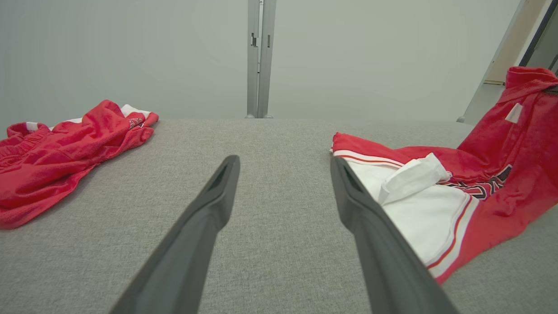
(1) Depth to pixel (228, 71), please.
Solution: 700 mm
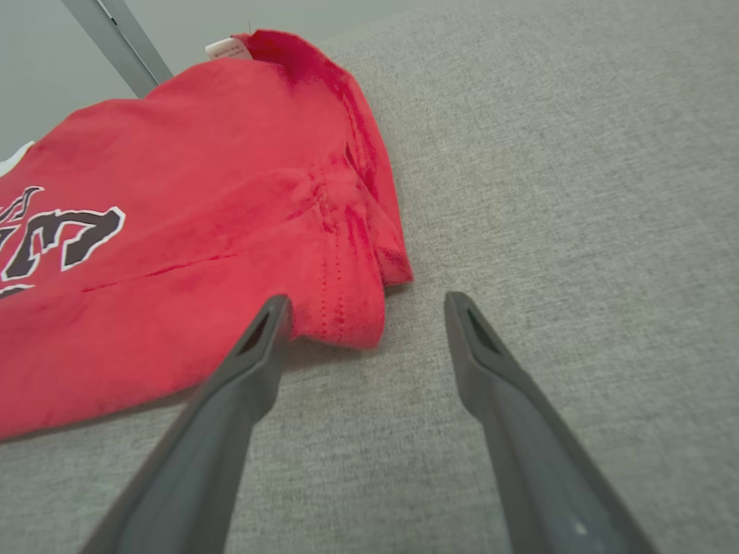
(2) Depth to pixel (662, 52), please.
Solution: 178 mm
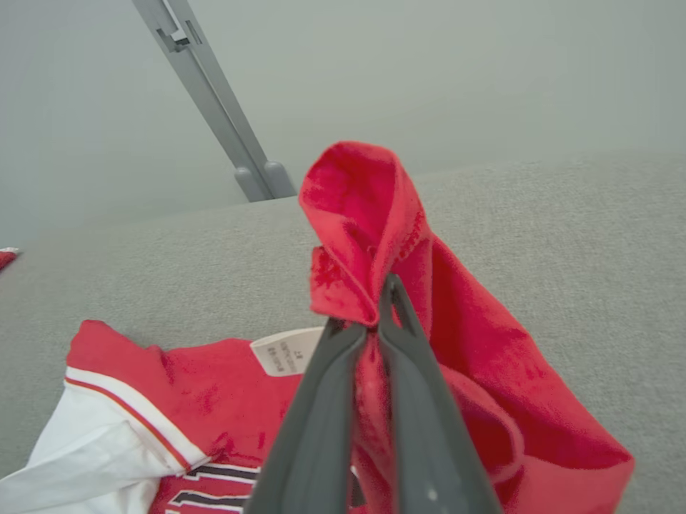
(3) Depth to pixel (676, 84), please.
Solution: 549 mm
